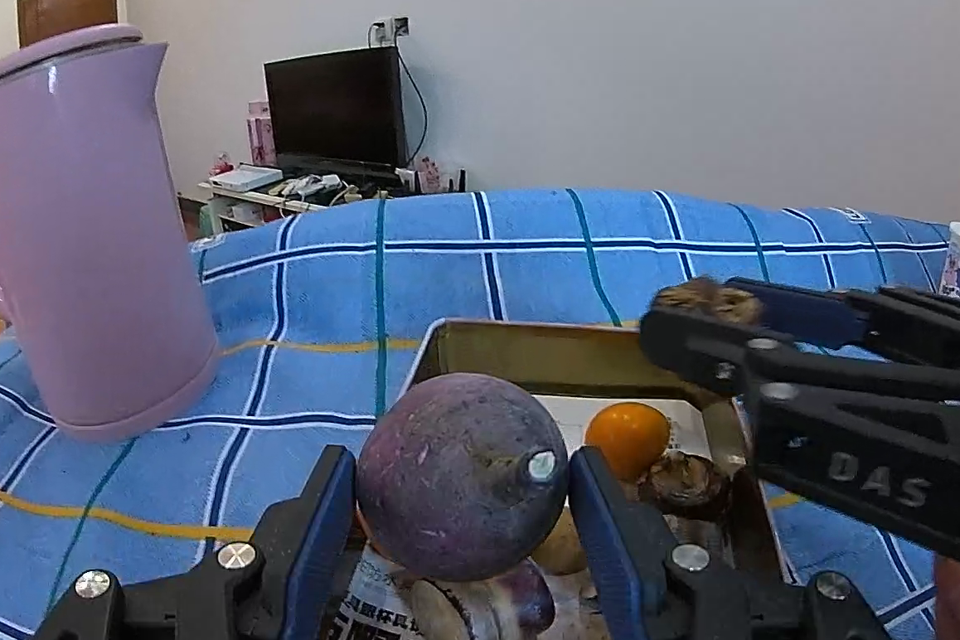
Q: Does a 9 cm opening suffice to grasp the round dull-purple fruit located at [464, 471] across its width?
(a) Yes
(b) No
A: (a)
Q: Estimate the distance between the camera and the lilac kettle.
(a) 39.7 cm
(b) 18.4 cm
(c) 27.0 cm
A: (b)
Q: Please give distance of the lilac kettle located at [55, 160] from the round dull-purple fruit located at [464, 471].
(a) 52.1 cm
(b) 24.5 cm
(c) 110.9 cm
A: (b)
